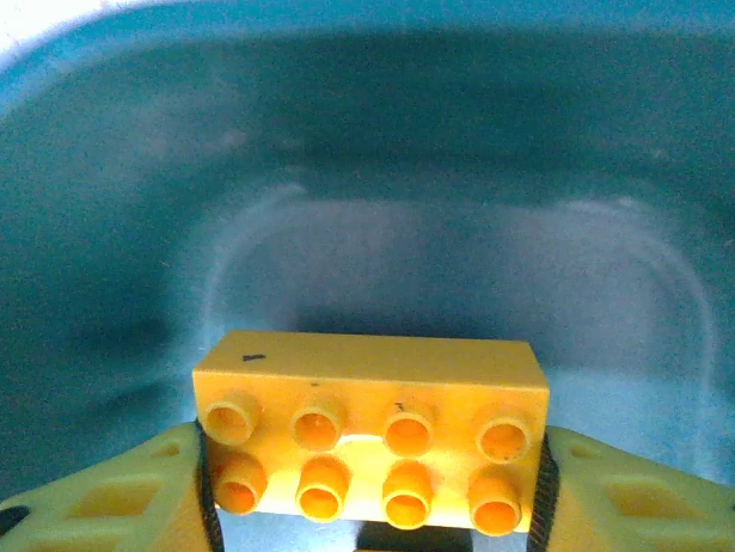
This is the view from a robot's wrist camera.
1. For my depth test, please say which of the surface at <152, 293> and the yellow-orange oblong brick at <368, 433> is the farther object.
surface at <152, 293>
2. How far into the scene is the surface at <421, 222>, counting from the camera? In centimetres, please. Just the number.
11.4
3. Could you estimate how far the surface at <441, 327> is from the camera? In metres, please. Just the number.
0.116
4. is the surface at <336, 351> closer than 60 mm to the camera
No.
